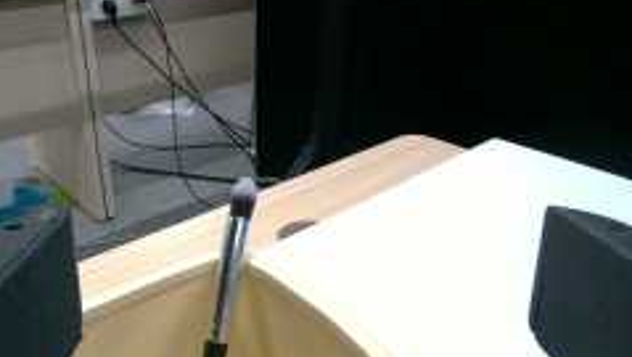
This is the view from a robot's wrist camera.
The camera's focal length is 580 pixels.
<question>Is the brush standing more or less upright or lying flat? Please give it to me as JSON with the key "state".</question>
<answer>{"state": "upright"}</answer>
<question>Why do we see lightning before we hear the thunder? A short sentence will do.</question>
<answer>Light travels much faster than sound, so the flash reaches us first.</answer>
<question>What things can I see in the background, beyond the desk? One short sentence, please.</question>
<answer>There are cables, a pale wooden panel, a large black surface and a grey floor.</answer>
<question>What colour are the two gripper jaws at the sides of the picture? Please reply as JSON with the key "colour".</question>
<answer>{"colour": "dark grey"}</answer>
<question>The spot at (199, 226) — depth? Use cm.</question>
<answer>47.4 centimeters</answer>
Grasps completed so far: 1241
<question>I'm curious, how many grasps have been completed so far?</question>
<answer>1241 grasps</answer>
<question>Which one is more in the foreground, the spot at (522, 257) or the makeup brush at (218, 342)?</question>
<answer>The makeup brush at (218, 342)</answer>
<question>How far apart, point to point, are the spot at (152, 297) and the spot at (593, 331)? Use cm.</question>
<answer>13.0 centimeters</answer>
